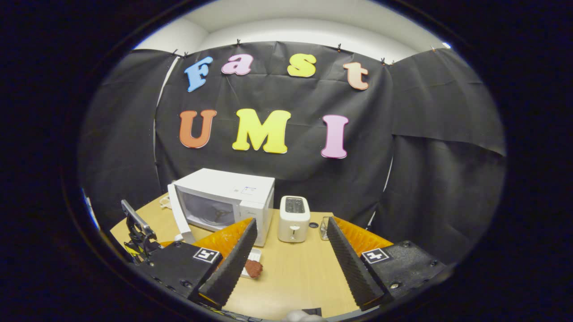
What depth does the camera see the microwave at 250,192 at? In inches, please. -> 20.0 in
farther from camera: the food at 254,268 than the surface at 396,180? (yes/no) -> no
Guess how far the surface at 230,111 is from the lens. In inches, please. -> 33.6 in
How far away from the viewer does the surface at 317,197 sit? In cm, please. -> 94.2 cm
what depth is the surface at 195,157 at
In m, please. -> 0.894 m
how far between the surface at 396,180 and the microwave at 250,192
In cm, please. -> 92.7 cm
